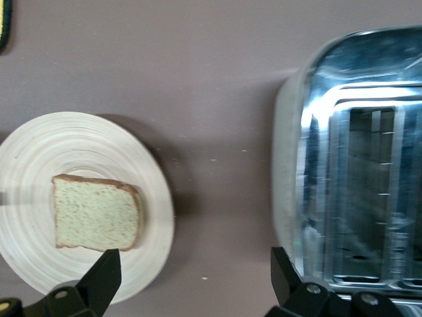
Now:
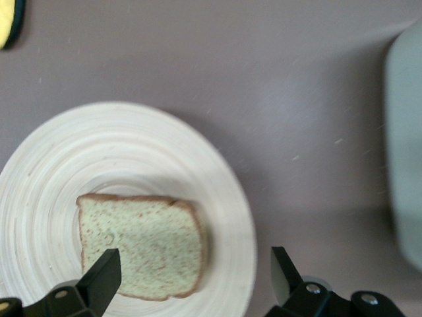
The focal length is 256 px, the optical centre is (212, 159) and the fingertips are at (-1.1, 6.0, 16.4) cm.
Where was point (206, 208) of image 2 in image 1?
[143, 191]
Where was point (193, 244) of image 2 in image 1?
[132, 216]
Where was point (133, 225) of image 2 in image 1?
[92, 200]
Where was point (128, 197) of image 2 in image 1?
[90, 179]
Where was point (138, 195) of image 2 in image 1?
[98, 178]
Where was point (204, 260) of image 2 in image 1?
[140, 227]
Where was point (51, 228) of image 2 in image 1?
[33, 197]
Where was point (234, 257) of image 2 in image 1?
[160, 226]
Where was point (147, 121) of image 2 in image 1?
[103, 127]
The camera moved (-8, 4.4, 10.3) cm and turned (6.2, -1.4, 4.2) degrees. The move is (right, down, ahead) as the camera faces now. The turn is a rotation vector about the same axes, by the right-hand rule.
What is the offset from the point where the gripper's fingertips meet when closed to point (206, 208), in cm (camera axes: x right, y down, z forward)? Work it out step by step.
Same point in image 1: (143, 191)
Lens distortion: small
With the camera's turn undone = (143, 191) rotated by (-6.2, 1.4, -4.2) degrees = (152, 224)
Parallax in x = 152 - 206 = -54 px
Pixels from centre = 152 - 212 = -60 px
Depth = (focal length * move right - pixels from centre * move ahead) / parallax = (256 * (-8) - (-60) * 10.3) / (-54) = (-2048 - (-618)) / (-54) = -1430 / (-54) = 26.5 cm
Right of the camera = (x - centre x) * depth / focal length = (206 - 212) * 26.5 / 256 = -0.6 cm
Down from the camera = (y - centre y) * depth / focal length = (208 - 159) * 26.5 / 256 = 5.1 cm
From the fingertips = (right, down, depth) - fingertips = (-0.6, 5.1, 26.5) - (-1.1, 6.0, 16.4) = (0.5, -0.9, 10.1) cm
Is that point where the fingertips would close? no
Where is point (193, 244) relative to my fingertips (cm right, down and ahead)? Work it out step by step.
Same point in image 1: (132, 216)
Lens distortion: small
With the camera's turn undone = (132, 216) rotated by (-6.2, 1.4, -4.2) degrees = (142, 251)
Parallax in x = 142 - 193 = -51 px
Pixels from centre = 142 - 212 = -70 px
Depth = (focal length * move right - pixels from centre * move ahead) / parallax = (256 * (-8) - (-70) * 10.3) / (-51) = (-2048 - (-721)) / (-51) = -1327 / (-51) = 26.0 cm
Right of the camera = (x - centre x) * depth / focal length = (193 - 212) * 26.0 / 256 = -1.9 cm
Down from the camera = (y - centre y) * depth / focal length = (244 - 159) * 26.0 / 256 = 8.6 cm
From the fingertips = (right, down, depth) - fingertips = (-1.9, 8.6, 26.0) - (-1.1, 6.0, 16.4) = (-0.8, 2.6, 9.6) cm
Is that point where the fingertips would close? no
